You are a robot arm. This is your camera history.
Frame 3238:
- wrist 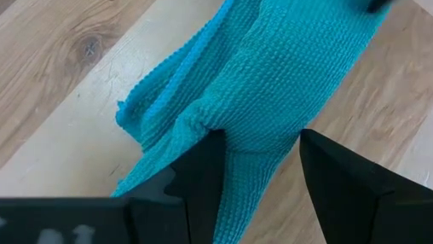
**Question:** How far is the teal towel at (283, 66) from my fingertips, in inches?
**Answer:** 1.3 inches.

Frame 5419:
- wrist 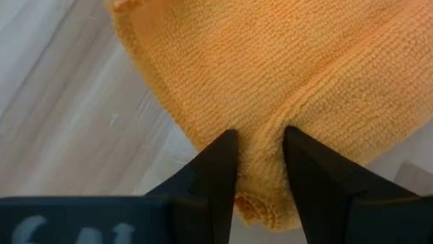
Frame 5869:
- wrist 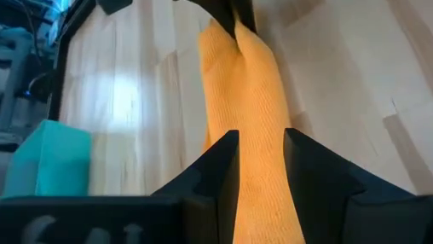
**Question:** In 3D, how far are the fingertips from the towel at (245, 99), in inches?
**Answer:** 4.5 inches.

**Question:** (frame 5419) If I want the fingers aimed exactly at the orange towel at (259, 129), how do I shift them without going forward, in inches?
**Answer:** 0.0 inches to the left, then 0.2 inches up.

